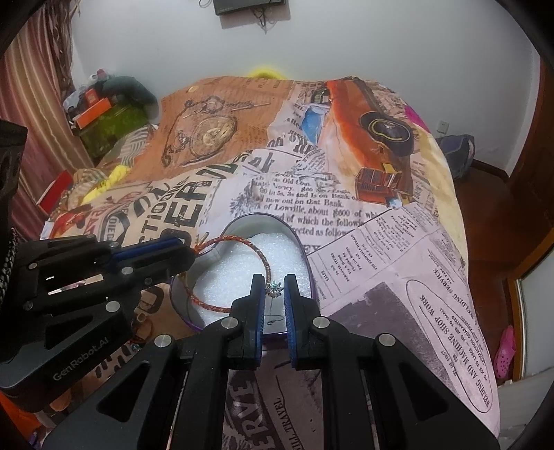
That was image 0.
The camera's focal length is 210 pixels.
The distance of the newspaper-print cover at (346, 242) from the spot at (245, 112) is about 413 millimetres.
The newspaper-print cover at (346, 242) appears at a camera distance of 171 millimetres.
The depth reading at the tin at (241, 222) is 164 millimetres.
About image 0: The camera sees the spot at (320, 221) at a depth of 188 millimetres.
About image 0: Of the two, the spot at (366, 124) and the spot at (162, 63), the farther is the spot at (162, 63).
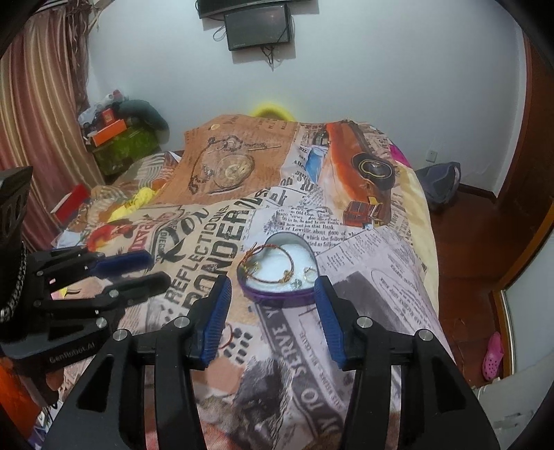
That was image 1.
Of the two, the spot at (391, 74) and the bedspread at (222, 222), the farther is the spot at (391, 74).
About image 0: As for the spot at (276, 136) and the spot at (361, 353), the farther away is the spot at (276, 136).
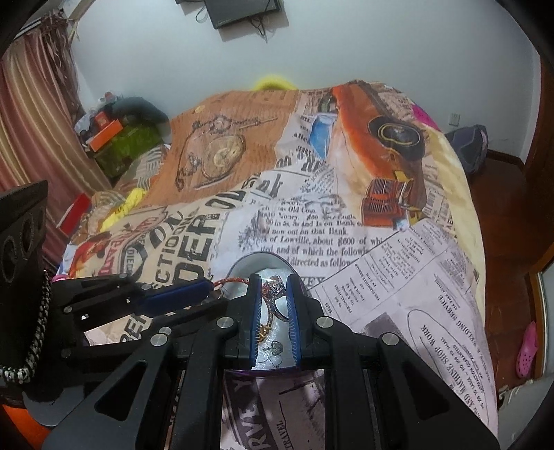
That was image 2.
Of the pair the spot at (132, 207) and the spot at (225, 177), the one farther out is the spot at (132, 207).
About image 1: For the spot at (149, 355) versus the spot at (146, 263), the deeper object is the spot at (146, 263).
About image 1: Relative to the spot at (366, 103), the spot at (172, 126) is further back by 395 millimetres.
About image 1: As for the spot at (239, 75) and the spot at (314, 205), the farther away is the spot at (239, 75).
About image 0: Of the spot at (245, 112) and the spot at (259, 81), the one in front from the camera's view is the spot at (245, 112).
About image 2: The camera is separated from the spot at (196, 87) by 1154 millimetres.
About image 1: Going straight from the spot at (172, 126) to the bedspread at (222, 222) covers 1569 millimetres.
